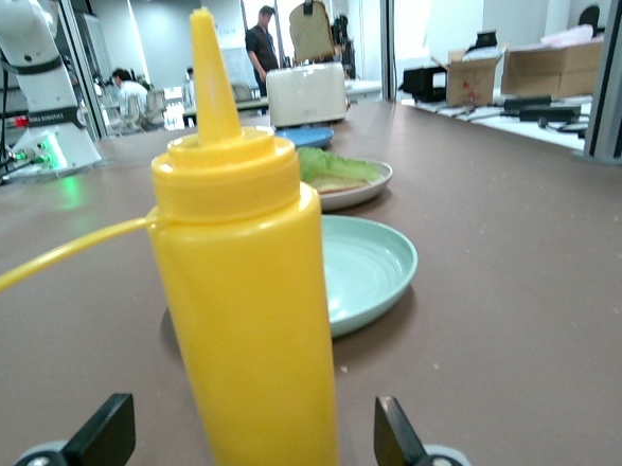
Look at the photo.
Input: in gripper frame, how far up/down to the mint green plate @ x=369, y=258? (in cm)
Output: 3.5 centimeters up
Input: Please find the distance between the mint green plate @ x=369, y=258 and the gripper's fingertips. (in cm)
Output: 21.5 centimeters
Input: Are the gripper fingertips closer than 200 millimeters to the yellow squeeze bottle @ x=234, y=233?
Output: yes
